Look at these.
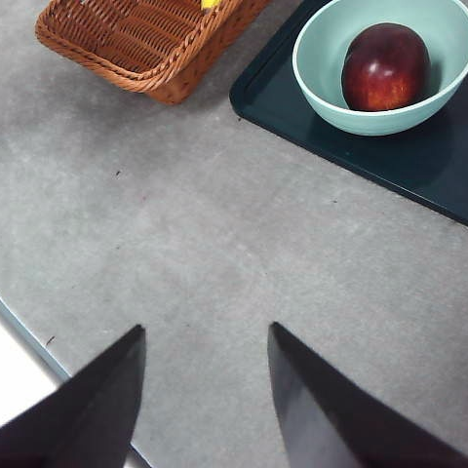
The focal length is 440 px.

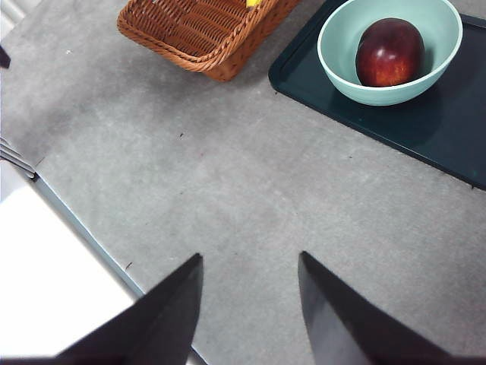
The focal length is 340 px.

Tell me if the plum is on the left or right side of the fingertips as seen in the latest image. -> Right
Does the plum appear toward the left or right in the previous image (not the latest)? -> Right
